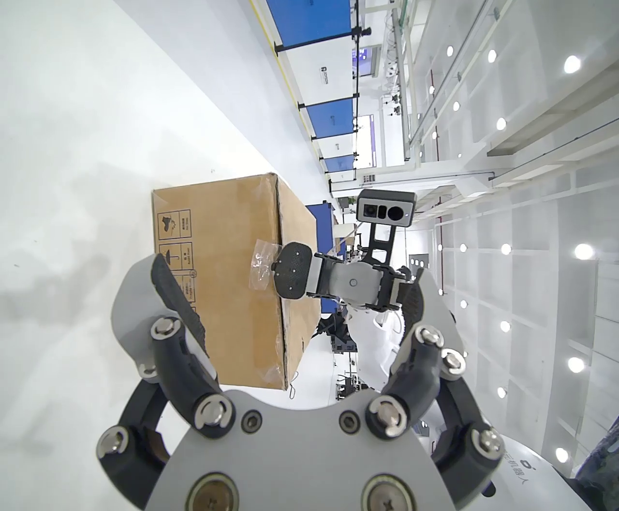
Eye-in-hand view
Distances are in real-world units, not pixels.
point (531, 480) → point (314, 387) length: 4.71 m
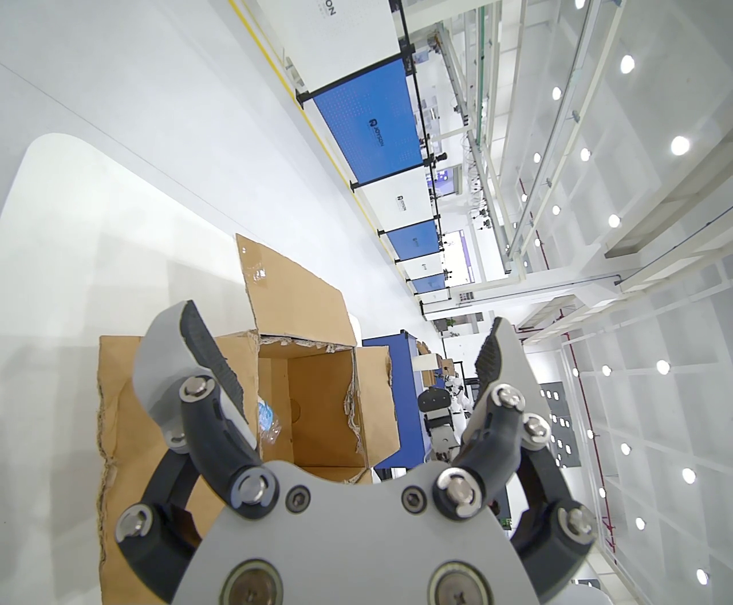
point (286, 530) → point (448, 96) length: 7.45 m
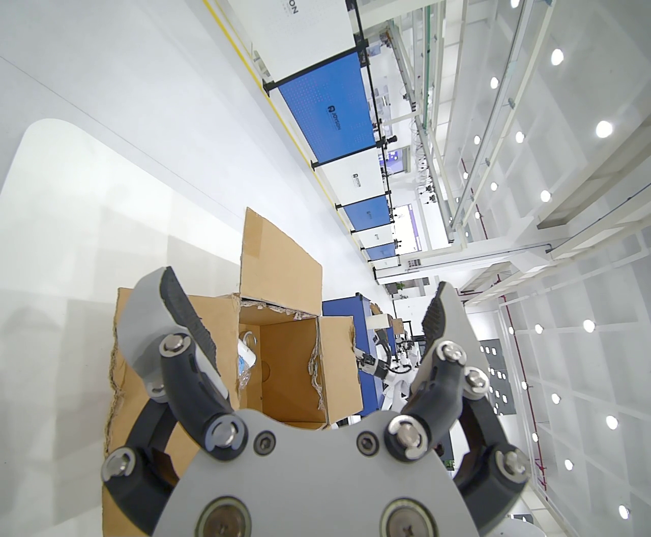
point (535, 107) → point (476, 141) length: 1.66 m
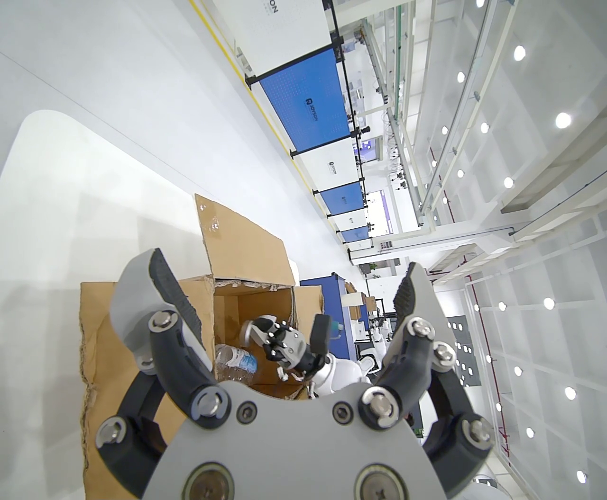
point (414, 174) → point (277, 380) length: 7.27 m
